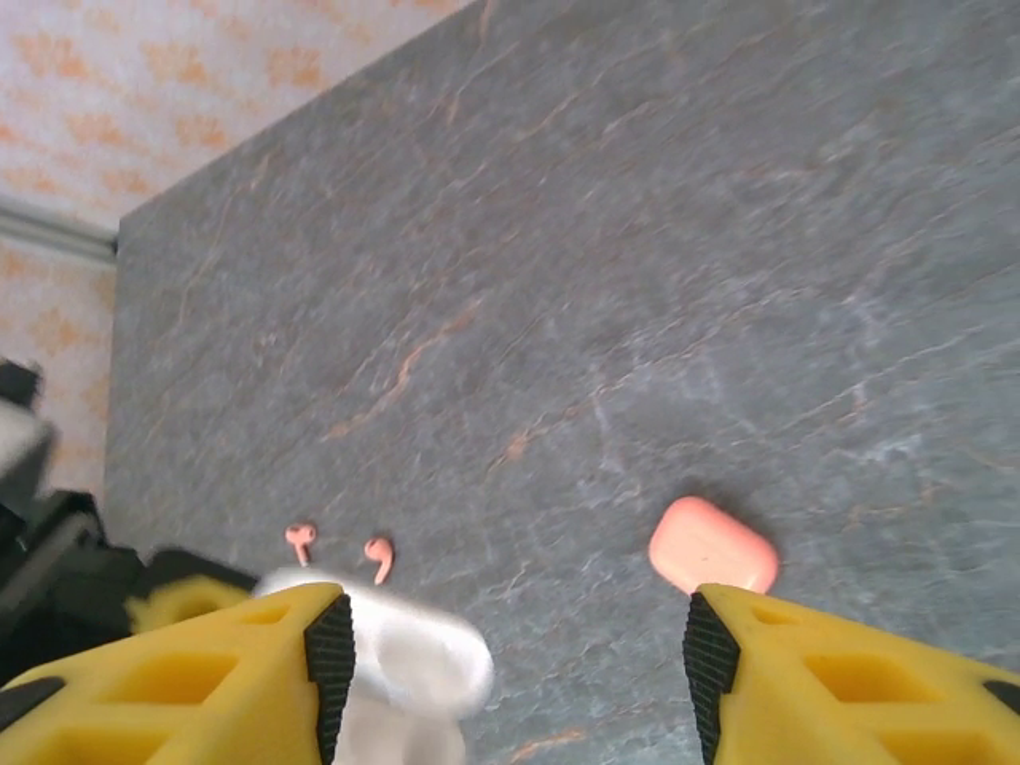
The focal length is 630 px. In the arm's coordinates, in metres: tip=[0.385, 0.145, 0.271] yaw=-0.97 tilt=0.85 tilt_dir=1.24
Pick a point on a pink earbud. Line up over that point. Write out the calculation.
Pink earbud: at (298, 534)
Spot straight below the gripper: (811, 532)
Offset right in the picture ~ -0.363 m
Offset up in the picture ~ -0.010 m
Picture right, in the arm's axes = (cos(yaw), sin(yaw)) = (cos(-0.97), sin(-0.97)) = (0.565, -0.825)
Picture up, in the arm's axes = (-sin(yaw), cos(yaw)) = (0.825, 0.565)
Move = offset right * picture right + offset up * picture up = -0.363 * (0.565, -0.825) + (-0.010) * (0.825, 0.565) = (-0.213, 0.294) m
New position = tip + move = (0.385, 0.145) + (-0.213, 0.294) = (0.172, 0.439) m
Distance to move = sqrt((-0.213)**2 + 0.294**2) = 0.363 m
Already lined up (within 0.02 m)? 0.363 >= 0.02, so no
